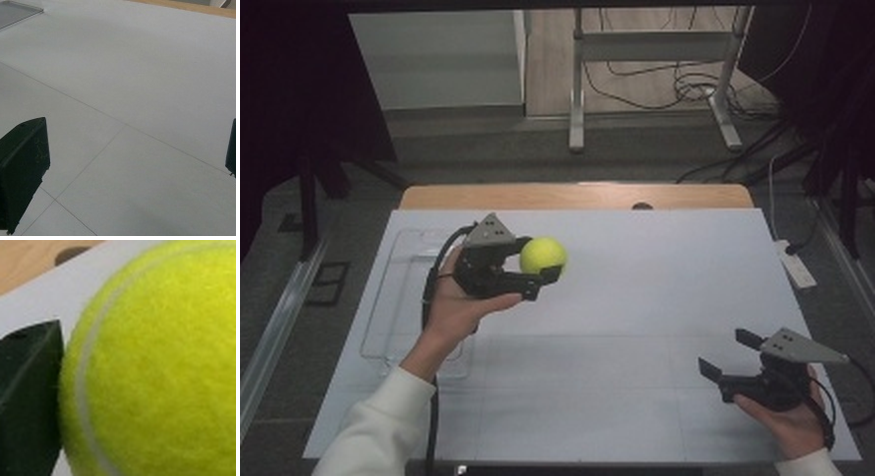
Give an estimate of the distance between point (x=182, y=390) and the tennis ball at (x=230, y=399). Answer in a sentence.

The vector from point (x=182, y=390) to the tennis ball at (x=230, y=399) has a length of 0.008 m.

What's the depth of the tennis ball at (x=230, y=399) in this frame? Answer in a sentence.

The tennis ball at (x=230, y=399) has a depth from the camera of 0.079 m.

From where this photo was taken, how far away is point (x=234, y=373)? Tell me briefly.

Point (x=234, y=373) lies at roughly 0.080 m from the camera.

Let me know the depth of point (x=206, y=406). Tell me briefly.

The camera is separated from point (x=206, y=406) by 0.080 m.

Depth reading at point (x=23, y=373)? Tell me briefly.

Point (x=23, y=373) has a depth from the camera of 0.091 m.

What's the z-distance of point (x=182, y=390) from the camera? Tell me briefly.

The camera sees point (x=182, y=390) at a depth of 0.082 m.

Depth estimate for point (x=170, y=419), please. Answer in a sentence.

The distance from the camera to point (x=170, y=419) comes out to 0.082 m.

